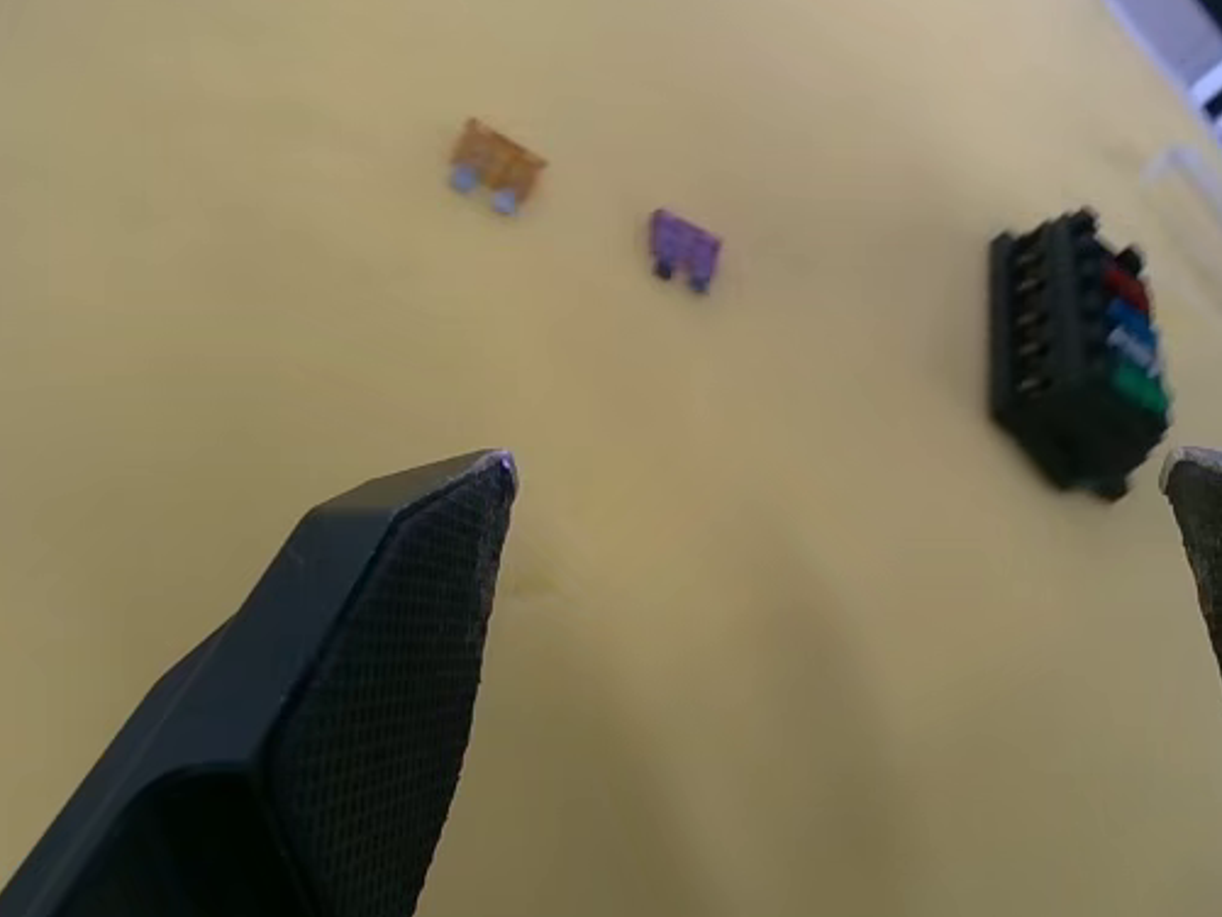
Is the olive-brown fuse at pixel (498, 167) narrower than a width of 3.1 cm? Yes
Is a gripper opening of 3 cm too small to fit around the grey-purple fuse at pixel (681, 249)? No
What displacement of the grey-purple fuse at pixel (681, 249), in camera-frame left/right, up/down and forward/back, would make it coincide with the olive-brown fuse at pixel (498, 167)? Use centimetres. Left by 3.9 cm; up by 1.5 cm; back by 1.9 cm
